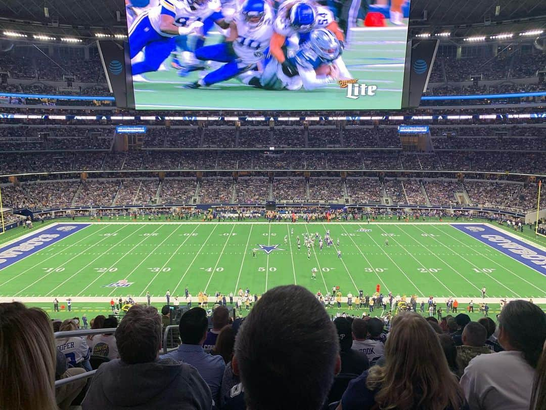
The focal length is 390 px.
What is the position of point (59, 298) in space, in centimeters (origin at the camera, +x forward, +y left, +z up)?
(2320, 1269, -557)

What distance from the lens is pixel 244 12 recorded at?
34500 mm

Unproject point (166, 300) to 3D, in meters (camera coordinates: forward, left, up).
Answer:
(22.67, 6.18, -5.53)

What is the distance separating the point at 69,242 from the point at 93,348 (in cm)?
3237

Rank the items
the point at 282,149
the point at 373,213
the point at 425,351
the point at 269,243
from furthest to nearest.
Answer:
the point at 282,149 > the point at 373,213 > the point at 269,243 > the point at 425,351

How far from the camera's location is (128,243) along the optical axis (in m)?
35.1

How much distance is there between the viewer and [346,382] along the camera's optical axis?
12.0 feet

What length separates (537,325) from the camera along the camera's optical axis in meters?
2.95

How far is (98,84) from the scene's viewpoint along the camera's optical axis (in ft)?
190

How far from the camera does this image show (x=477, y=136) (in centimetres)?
5634

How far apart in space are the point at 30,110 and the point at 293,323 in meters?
61.4

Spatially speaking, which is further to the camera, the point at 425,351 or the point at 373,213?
the point at 373,213

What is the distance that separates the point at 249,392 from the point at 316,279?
2523 cm

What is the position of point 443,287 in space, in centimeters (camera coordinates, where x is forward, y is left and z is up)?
(2486, -1086, -526)

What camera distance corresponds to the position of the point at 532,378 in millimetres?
2779

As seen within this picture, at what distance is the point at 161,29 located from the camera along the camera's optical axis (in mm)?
34656

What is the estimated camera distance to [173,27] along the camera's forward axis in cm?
3456

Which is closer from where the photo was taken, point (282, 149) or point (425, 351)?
point (425, 351)

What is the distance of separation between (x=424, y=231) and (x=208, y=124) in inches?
1460

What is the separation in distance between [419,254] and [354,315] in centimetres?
1329

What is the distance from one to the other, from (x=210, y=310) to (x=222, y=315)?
46.8 ft

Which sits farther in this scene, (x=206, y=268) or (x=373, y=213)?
(x=373, y=213)

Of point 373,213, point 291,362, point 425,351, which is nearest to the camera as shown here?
point 291,362
